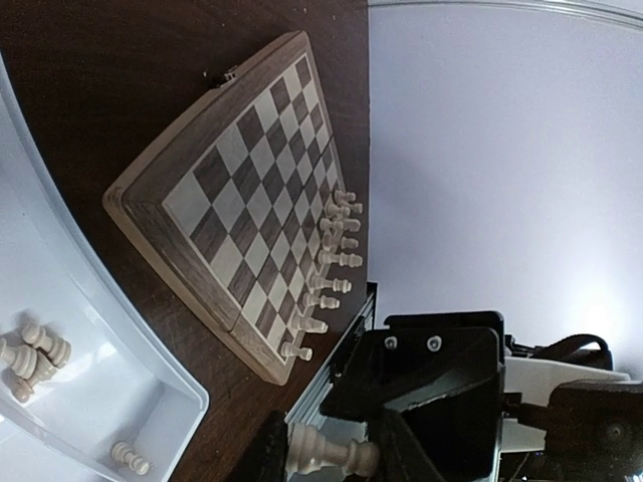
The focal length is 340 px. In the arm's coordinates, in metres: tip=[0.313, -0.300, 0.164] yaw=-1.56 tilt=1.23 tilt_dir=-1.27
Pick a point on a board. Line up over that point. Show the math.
Board: at (219, 203)
Where the gripper would land: (72, 331)
Gap right in the image ≈ 0.116 m
Gap up in the image ≈ 0.065 m
Image right, in the arm's axes = (cos(yaw), sin(yaw)) = (cos(-1.56), sin(-1.56)) = (0.011, -1.000)
Image up, in the arm's axes = (-sin(yaw), cos(yaw)) = (1.000, 0.011)
Move = gap right * image right + gap up * image up = 0.116 * (0.011, -1.000) + 0.065 * (1.000, 0.011) = (0.066, -0.115) m
Goal = tip + move = (0.313, -0.300) + (0.066, -0.115) = (0.379, -0.415) m
Length of the move = sqrt(0.066^2 + (-0.115)^2) = 0.133 m
Lined up before moving (within 0.02 m)? 0.133 >= 0.02, so no
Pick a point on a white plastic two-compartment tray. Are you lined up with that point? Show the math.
White plastic two-compartment tray: at (122, 389)
Where the gripper would land: (72, 331)
Gap right in the image ≈ 0.026 m
Gap up in the image ≈ -0.050 m
Image right, in the arm's axes = (cos(yaw), sin(yaw)) = (cos(-1.56), sin(-1.56)) = (0.011, -1.000)
Image up, in the arm's axes = (-sin(yaw), cos(yaw)) = (1.000, 0.011)
Move = gap right * image right + gap up * image up = 0.026 * (0.011, -1.000) + (-0.050) * (1.000, 0.011) = (-0.050, -0.027) m
Goal = tip + move = (0.313, -0.300) + (-0.050, -0.027) = (0.263, -0.327) m
Length of the move = sqrt((-0.050)^2 + (-0.027)^2) = 0.057 m
Lined up (within 0.02 m)? 0.057 >= 0.02, so no
